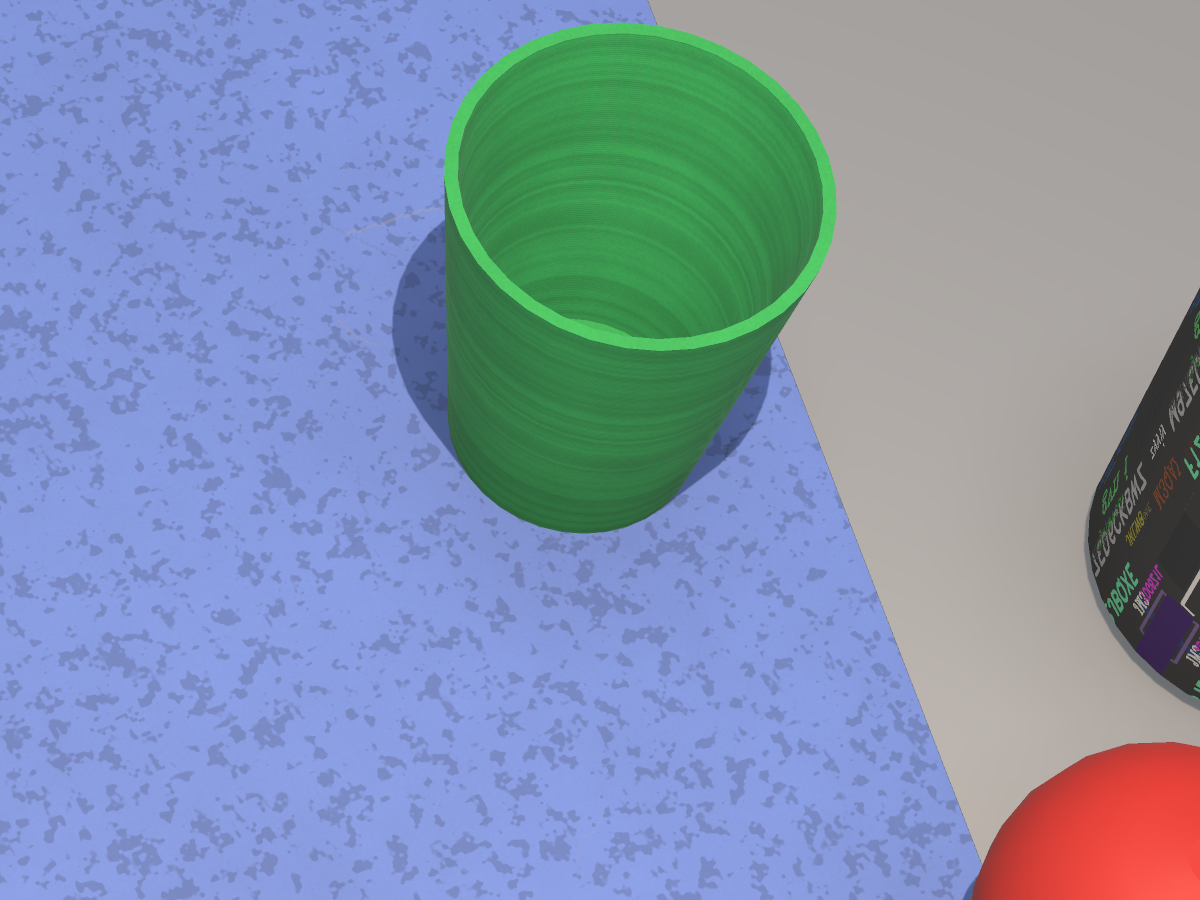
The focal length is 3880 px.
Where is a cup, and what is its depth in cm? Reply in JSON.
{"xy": [625, 241], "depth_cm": 91.4}
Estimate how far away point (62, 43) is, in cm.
96.1
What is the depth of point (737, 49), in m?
0.99
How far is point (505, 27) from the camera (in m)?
0.98
